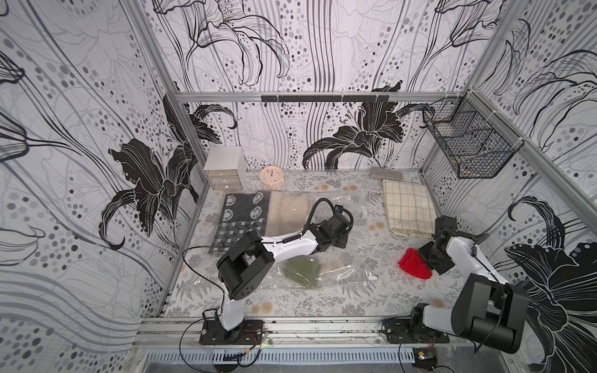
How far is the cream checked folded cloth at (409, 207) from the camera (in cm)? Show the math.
Edge pixels: (385, 210), (433, 204)
True span ≈ 22.7 cm
Span in pixels = √((433 - 385)² + (210 - 204)²) = 48 px
Focal length ≈ 230 px
Depth = focal length × true span / span in pixels = 230 × 22.7 / 48 = 108.8 cm
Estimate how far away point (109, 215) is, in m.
0.65
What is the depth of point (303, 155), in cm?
120.7
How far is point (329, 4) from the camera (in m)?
0.72
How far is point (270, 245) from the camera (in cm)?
52.0
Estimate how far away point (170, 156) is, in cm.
93.0
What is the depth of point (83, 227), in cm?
57.2
